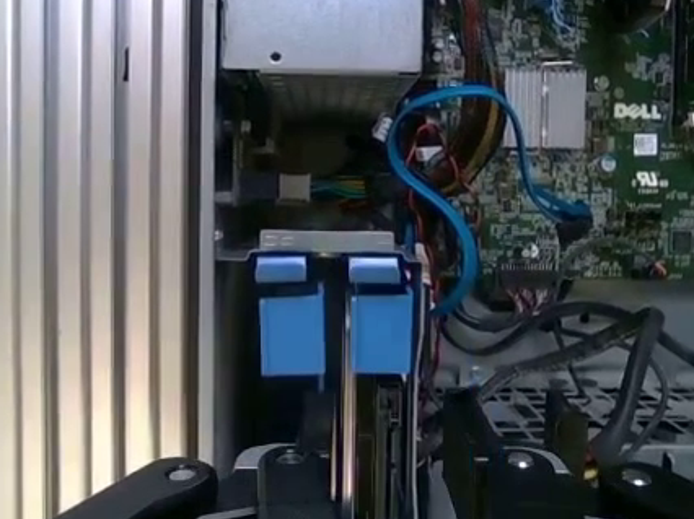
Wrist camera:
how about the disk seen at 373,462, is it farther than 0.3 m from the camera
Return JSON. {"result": false}
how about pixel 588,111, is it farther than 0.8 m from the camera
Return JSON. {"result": false}
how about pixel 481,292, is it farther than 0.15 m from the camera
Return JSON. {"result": true}
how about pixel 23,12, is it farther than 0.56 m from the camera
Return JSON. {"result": false}
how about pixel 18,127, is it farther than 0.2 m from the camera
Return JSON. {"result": true}
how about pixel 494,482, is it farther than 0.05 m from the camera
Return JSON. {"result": true}
